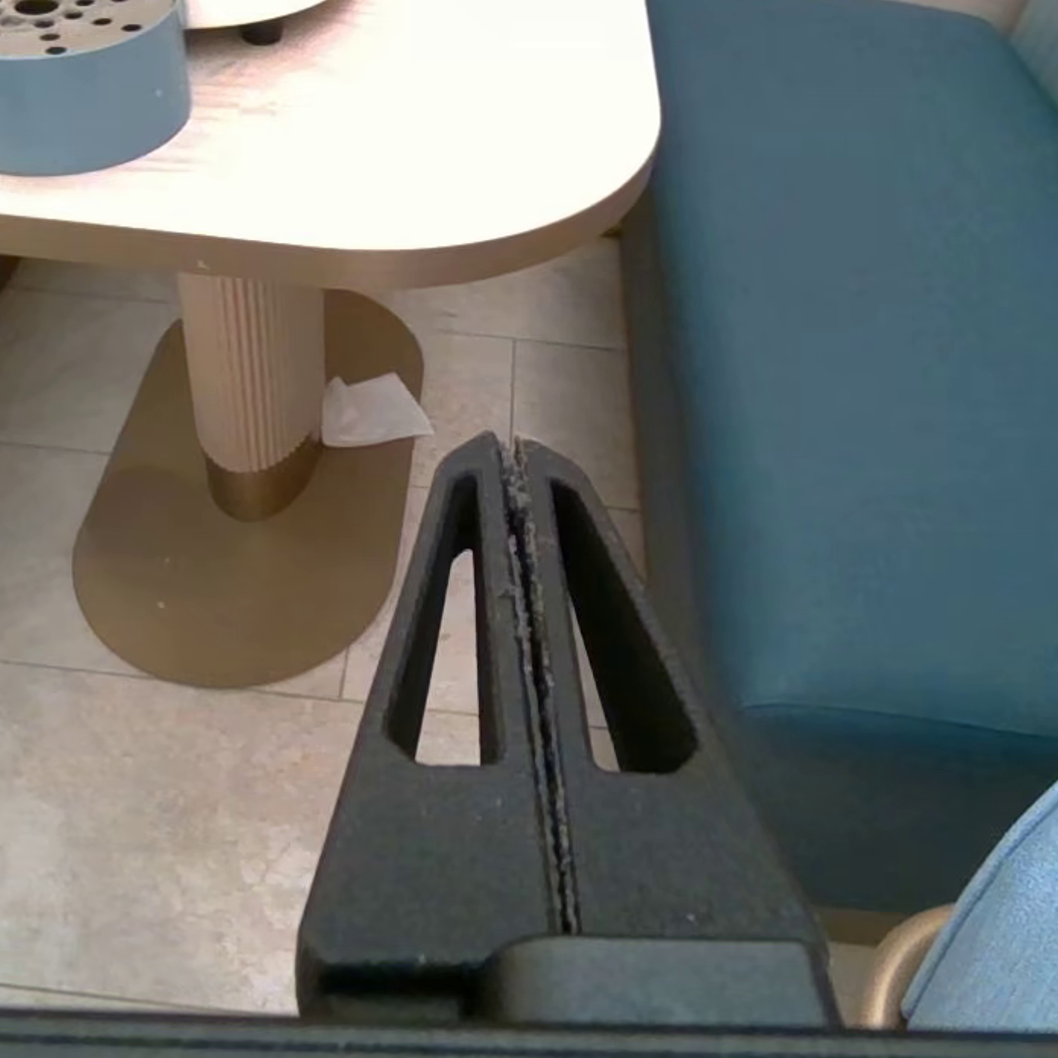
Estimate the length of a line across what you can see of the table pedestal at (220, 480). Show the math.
Real size: about 37.9 cm
Edges: (109, 464), (403, 508)
Size in pixels = sqrt((403 - 109)^2 + (508 - 464)^2) = 297 px
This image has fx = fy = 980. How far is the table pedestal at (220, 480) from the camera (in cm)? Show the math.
Distance from the camera = focal length * real size / size in pixels = 980 * 37.9 / 297 = 125.1 cm
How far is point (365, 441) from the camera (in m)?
1.269
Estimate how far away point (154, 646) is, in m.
1.068
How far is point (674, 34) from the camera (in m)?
1.205
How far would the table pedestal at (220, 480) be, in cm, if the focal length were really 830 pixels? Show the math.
Distance from the camera = focal length * real size / size in pixels = 830 * 37.9 / 297 = 105.9 cm
